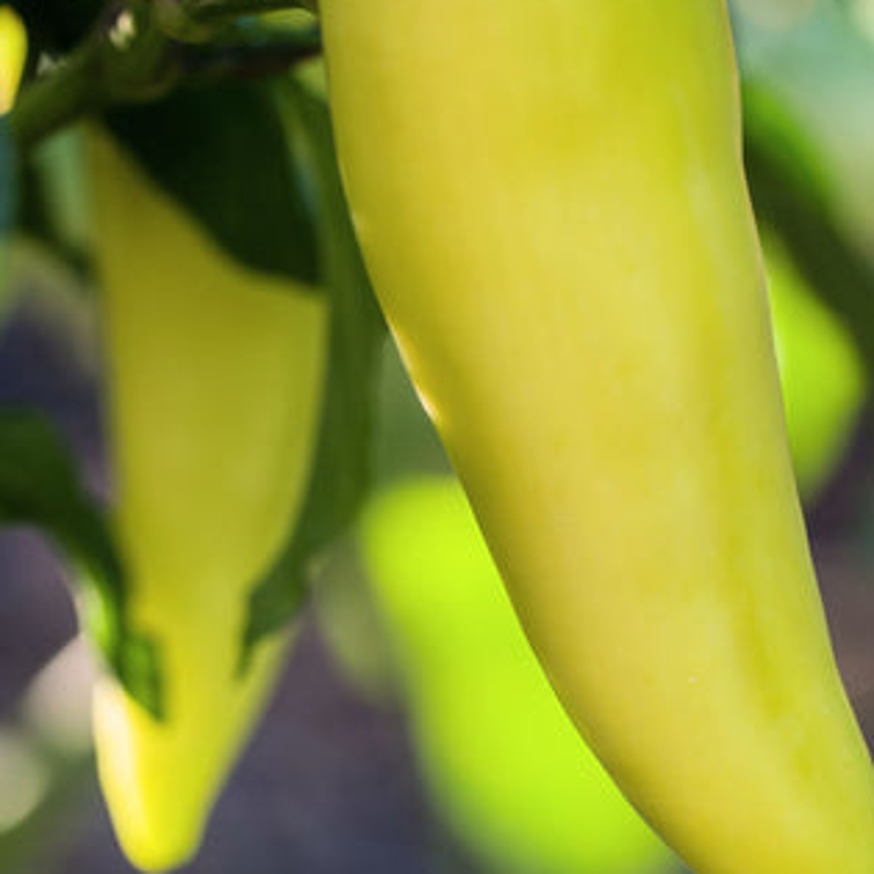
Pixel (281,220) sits 374 mm from the camera.
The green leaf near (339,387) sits 380 mm from the camera.
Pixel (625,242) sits 281 mm from the camera.
